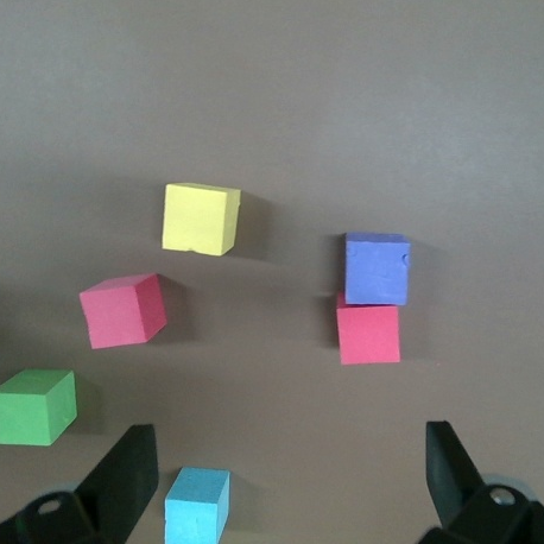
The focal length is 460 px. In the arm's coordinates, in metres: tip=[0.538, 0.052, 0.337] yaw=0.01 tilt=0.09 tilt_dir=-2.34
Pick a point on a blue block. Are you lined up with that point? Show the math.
Blue block: at (196, 503)
Spot straight below the gripper: (329, 258)
Offset right in the image: about -0.144 m
Offset up in the image: about -0.262 m
Image right, in the arm's axes = (cos(yaw), sin(yaw)) = (cos(0.01), sin(0.01)) = (1.000, 0.010)
Image up, in the arm's axes = (-sin(yaw), cos(yaw)) = (-0.010, 1.000)
Move = offset right * image right + offset up * image up = -0.144 * (1.000, 0.010) + (-0.262) * (-0.010, 1.000) = (-0.141, -0.263) m
New position = tip + move = (0.538, 0.052) + (-0.141, -0.263) = (0.397, -0.211) m
Length of the move = sqrt((-0.141)^2 + (-0.263)^2) = 0.298 m
Lined up (within 0.02 m)? 0.298 >= 0.02, so no
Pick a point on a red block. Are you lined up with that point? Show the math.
Red block: at (368, 327)
Spot straight below the gripper: (329, 258)
Offset right in the image: about 0.040 m
Offset up in the image: about -0.057 m
Image right, in the arm's axes = (cos(yaw), sin(yaw)) = (cos(0.01), sin(0.01)) = (1.000, 0.010)
Image up, in the arm's axes = (-sin(yaw), cos(yaw)) = (-0.010, 1.000)
Move = offset right * image right + offset up * image up = 0.040 * (1.000, 0.010) + (-0.057) * (-0.010, 1.000) = (0.041, -0.057) m
New position = tip + move = (0.538, 0.052) + (0.041, -0.057) = (0.579, -0.005) m
Length of the move = sqrt(0.041^2 + (-0.057)^2) = 0.070 m
Lined up (within 0.02 m)? 0.070 >= 0.02, so no
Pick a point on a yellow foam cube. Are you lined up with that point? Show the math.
Yellow foam cube: at (198, 212)
Spot straight below the gripper: (329, 258)
Offset right in the image: about -0.120 m
Offset up in the image: about 0.055 m
Image right, in the arm's axes = (cos(yaw), sin(yaw)) = (cos(0.01), sin(0.01)) = (1.000, 0.010)
Image up, in the arm's axes = (-sin(yaw), cos(yaw)) = (-0.010, 1.000)
Move = offset right * image right + offset up * image up = -0.120 * (1.000, 0.010) + 0.055 * (-0.010, 1.000) = (-0.121, 0.054) m
New position = tip + move = (0.538, 0.052) + (-0.121, 0.054) = (0.417, 0.106) m
Length of the move = sqrt((-0.121)^2 + 0.054^2) = 0.133 m
Lined up (within 0.02 m)? 0.133 >= 0.02, so no
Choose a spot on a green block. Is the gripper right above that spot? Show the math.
Green block: at (36, 404)
Spot straight below the gripper: (329, 258)
Offset right in the image: about -0.305 m
Offset up in the image: about -0.144 m
Image right, in the arm's axes = (cos(yaw), sin(yaw)) = (cos(0.01), sin(0.01)) = (1.000, 0.010)
Image up, in the arm's axes = (-sin(yaw), cos(yaw)) = (-0.010, 1.000)
Move = offset right * image right + offset up * image up = -0.305 * (1.000, 0.010) + (-0.144) * (-0.010, 1.000) = (-0.304, -0.147) m
New position = tip + move = (0.538, 0.052) + (-0.304, -0.147) = (0.234, -0.095) m
Length of the move = sqrt((-0.304)^2 + (-0.147)^2) = 0.338 m
Lined up (within 0.02 m)? 0.338 >= 0.02, so no
